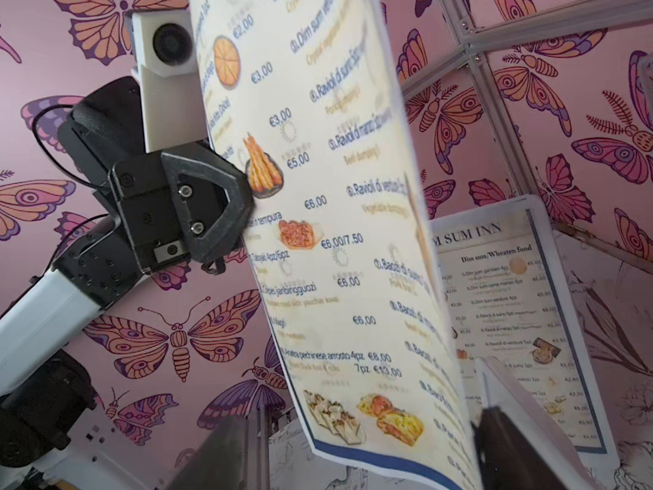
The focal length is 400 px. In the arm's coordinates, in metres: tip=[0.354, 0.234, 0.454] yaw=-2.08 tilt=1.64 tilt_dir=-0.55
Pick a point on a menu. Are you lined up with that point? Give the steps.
Menu: at (306, 117)
Where the gripper would land if lowered straight down: below the image
Gap right in the image ≈ 0.012 m
Gap up in the image ≈ 0.066 m
Image right, in the arm's axes = (cos(yaw), sin(yaw)) = (cos(-2.08), sin(-2.08)) = (-0.487, -0.873)
Image up, in the arm's axes = (-sin(yaw), cos(yaw)) = (0.873, -0.487)
Move = gap right × image right + gap up × image up = 0.012 × (-0.487, -0.873) + 0.066 × (0.873, -0.487) = (0.052, -0.043) m
Target = tip + move = (0.354, 0.234) + (0.052, -0.043) = (0.406, 0.191) m
Distance to move = √(0.052² + (-0.043)²) = 0.067 m
Lined up (within 0.02 m)? 0.067 ≥ 0.02, so no
